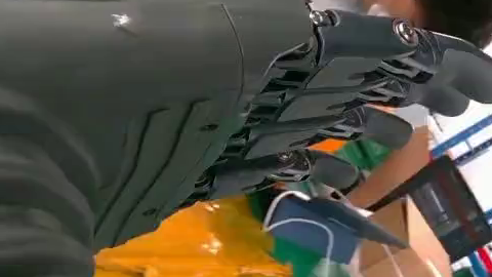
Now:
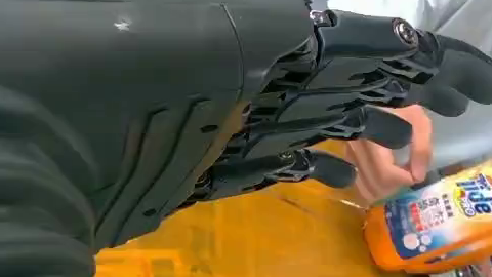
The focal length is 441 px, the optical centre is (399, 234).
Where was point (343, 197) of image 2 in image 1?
hidden
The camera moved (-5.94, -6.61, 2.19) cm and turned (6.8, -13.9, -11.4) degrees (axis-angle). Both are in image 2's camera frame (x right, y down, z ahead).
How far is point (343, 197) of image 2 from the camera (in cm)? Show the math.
In image 1: hidden, so can't triangulate
Estimated depth ~ 48.5 cm
